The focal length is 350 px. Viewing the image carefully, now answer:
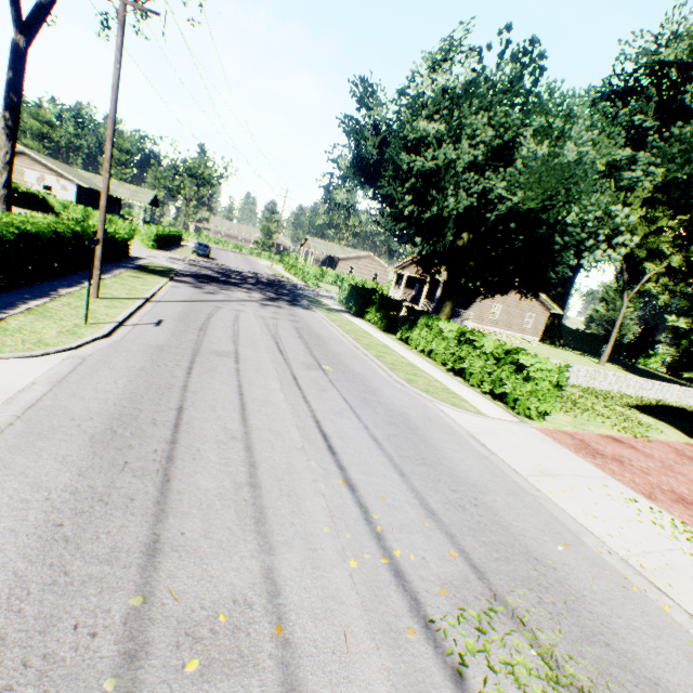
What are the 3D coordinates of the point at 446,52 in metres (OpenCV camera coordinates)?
(3.95, -11.59, 13.66)

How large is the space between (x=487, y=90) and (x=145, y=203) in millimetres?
52092

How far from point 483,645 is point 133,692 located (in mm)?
3210

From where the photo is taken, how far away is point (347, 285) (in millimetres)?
28984

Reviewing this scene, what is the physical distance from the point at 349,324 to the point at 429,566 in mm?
16936

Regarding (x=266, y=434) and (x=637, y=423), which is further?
(x=637, y=423)

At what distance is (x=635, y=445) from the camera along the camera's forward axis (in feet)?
39.7

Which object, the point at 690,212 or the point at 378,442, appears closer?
the point at 378,442

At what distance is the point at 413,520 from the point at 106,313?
10.7 metres

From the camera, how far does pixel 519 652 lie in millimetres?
3619

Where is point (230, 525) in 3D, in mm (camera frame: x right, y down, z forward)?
(-1426, 2196, 4246)

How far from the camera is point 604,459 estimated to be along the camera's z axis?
995 cm

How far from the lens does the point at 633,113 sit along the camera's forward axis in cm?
4228

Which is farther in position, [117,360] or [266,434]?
[117,360]

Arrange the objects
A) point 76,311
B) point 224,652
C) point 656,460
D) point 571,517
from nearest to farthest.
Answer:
1. point 224,652
2. point 571,517
3. point 76,311
4. point 656,460

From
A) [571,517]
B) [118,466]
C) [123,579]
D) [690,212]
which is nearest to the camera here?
[123,579]

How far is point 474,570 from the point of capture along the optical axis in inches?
180

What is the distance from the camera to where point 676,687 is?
3701mm

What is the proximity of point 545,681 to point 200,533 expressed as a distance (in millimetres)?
3867

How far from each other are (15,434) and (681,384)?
2312 inches

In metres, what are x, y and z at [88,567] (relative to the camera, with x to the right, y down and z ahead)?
(-2.48, 2.12, 3.32)

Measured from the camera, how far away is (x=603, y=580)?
5.01 metres

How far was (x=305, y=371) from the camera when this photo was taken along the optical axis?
34.7ft
